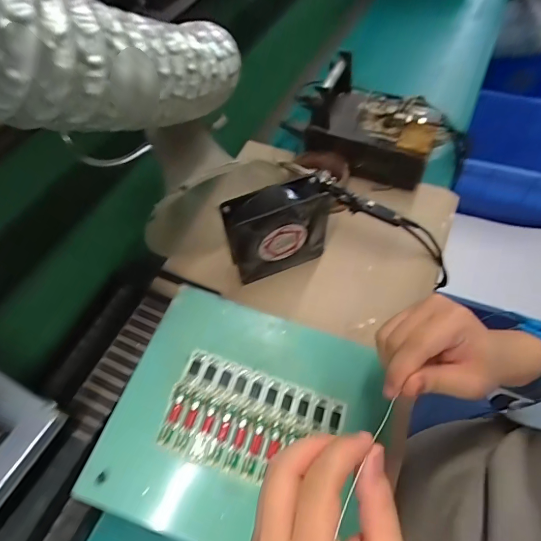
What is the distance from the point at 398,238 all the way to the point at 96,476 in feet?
1.401

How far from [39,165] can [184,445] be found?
55.5cm

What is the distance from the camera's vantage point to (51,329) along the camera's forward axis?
0.451 metres

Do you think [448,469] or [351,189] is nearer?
[448,469]

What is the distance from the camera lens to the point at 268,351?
0.393 meters

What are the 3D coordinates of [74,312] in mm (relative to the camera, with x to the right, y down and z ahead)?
(-248, 53, 460)

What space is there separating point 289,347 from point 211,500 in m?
0.157

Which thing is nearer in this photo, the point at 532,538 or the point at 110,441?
the point at 532,538

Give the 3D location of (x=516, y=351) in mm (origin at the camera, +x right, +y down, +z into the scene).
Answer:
(224, 73, 330)

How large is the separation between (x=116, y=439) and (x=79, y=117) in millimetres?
278

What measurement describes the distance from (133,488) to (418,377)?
263 mm

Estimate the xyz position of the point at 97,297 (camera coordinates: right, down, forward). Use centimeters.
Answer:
(-22.2, 3.5, 46.7)

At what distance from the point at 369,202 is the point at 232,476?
13.70 inches

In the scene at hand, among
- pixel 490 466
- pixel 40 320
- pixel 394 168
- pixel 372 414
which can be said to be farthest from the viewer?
pixel 394 168

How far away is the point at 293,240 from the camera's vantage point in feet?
1.428

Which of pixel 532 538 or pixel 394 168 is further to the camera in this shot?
pixel 394 168

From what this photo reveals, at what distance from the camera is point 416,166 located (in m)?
0.506

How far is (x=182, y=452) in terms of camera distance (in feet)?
1.113

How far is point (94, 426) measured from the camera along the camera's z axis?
0.386 metres

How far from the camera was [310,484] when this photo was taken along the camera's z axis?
0.210m

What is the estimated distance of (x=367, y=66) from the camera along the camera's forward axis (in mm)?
745

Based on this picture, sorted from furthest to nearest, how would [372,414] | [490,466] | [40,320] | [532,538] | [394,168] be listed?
1. [394,168]
2. [40,320]
3. [372,414]
4. [490,466]
5. [532,538]

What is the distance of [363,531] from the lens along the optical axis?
212 mm
